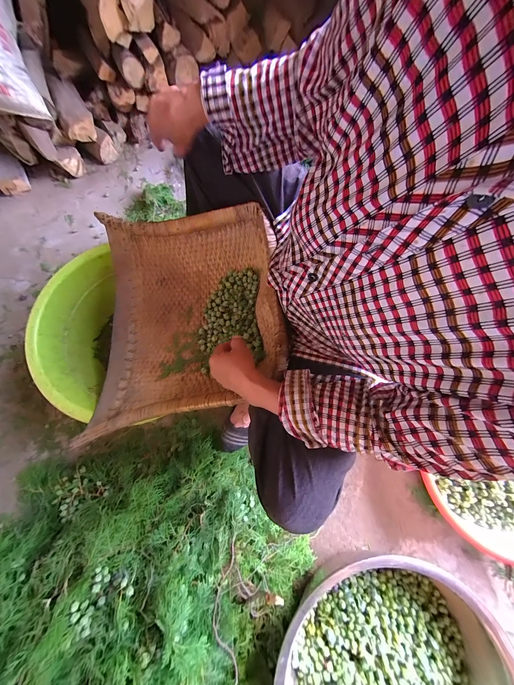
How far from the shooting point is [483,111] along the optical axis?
127 millimetres

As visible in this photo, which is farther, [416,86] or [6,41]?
[6,41]

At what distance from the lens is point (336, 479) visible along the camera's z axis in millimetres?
308

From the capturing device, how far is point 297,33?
0.852 m

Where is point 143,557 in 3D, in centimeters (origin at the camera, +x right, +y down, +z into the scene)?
(-25.9, 49.0, 52.4)

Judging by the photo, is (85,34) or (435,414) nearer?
(435,414)

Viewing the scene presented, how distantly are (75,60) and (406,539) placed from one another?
174.6 cm

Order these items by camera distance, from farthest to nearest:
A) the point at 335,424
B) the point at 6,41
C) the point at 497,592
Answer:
the point at 6,41 > the point at 497,592 > the point at 335,424

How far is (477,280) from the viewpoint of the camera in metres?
0.156

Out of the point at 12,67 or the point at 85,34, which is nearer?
the point at 12,67

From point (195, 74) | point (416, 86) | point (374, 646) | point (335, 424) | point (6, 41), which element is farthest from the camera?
point (195, 74)

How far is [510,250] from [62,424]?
947 mm

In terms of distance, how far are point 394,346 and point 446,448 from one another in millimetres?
100

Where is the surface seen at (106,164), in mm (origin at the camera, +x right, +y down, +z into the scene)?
(-574, -681, 877)

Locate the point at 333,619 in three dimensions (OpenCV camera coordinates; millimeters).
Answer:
(171, 622, 513)

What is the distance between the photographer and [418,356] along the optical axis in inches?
8.30

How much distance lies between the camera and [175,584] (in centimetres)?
47.8

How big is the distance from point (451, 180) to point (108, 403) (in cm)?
61.6

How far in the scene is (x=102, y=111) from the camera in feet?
2.722

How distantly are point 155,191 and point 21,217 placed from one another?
0.498 metres

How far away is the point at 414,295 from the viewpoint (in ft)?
0.635

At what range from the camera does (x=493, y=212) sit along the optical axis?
0.134 meters

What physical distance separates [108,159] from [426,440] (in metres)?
1.254
